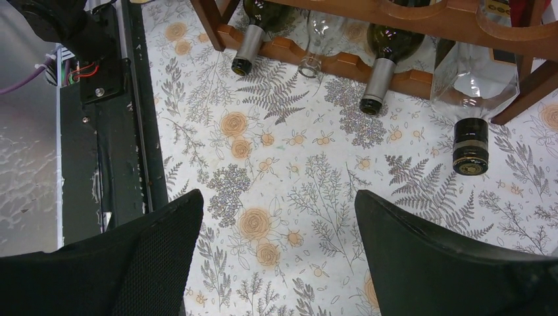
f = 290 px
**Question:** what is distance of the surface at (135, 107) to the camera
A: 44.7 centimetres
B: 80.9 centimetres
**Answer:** A: 44.7 centimetres

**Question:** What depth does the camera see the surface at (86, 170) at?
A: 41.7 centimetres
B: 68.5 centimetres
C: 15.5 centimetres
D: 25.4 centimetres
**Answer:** A: 41.7 centimetres

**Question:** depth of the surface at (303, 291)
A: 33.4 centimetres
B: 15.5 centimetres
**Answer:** A: 33.4 centimetres

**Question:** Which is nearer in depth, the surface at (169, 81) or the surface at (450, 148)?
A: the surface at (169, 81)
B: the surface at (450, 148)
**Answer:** B: the surface at (450, 148)

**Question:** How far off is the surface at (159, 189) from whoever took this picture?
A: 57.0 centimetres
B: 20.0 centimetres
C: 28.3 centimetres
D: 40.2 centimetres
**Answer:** D: 40.2 centimetres

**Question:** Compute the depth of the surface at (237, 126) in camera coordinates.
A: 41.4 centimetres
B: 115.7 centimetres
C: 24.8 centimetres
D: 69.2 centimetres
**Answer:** A: 41.4 centimetres

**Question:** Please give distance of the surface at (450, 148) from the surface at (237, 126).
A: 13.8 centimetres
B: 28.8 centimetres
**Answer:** B: 28.8 centimetres

